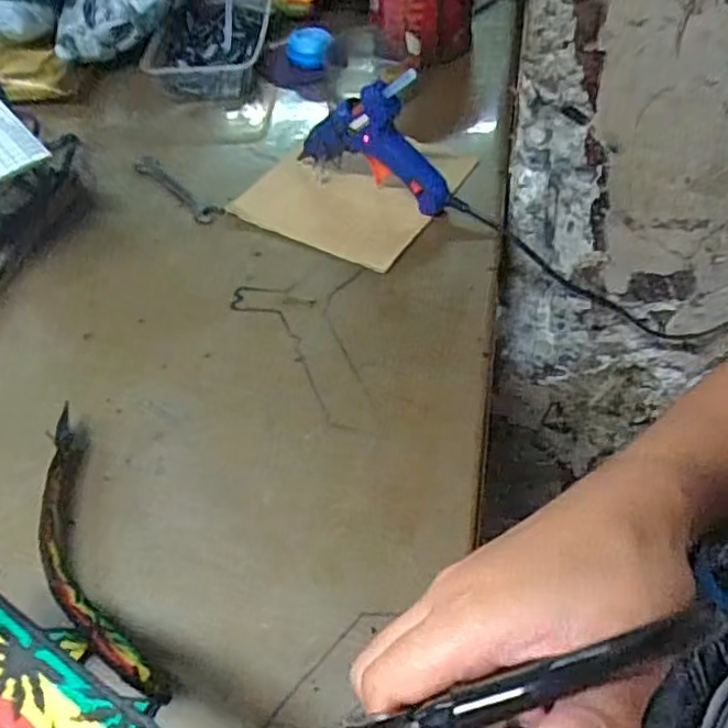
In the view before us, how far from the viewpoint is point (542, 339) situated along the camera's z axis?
0.616 meters

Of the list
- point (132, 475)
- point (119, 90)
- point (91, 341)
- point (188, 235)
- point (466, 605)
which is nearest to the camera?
point (466, 605)

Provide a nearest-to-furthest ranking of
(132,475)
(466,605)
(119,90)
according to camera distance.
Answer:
(466,605), (132,475), (119,90)

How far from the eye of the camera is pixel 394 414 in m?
0.431

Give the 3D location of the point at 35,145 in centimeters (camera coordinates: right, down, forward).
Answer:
(-24.4, -16.2, 50.3)

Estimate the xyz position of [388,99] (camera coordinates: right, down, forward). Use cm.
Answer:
(1.9, -20.0, 51.0)

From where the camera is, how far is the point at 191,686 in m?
0.335

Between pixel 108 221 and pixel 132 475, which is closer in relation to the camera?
pixel 132 475

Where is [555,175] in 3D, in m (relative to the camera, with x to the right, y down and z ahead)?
(0.145, -0.143, 0.511)

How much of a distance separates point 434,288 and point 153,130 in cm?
40.8

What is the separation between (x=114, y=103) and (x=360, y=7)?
0.290 m

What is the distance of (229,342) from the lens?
0.480 metres

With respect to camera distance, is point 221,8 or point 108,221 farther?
point 221,8

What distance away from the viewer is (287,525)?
0.386 m

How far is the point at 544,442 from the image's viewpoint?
0.715 metres

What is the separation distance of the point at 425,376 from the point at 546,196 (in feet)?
0.678

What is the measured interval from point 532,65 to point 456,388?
0.684 feet

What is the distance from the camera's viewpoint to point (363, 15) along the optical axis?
766 mm

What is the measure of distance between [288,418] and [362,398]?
49 millimetres

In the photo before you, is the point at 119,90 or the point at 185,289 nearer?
the point at 185,289

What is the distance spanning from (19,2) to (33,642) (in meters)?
0.749

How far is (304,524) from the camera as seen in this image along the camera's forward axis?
38.5 centimetres

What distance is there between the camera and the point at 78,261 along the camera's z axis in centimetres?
55.2
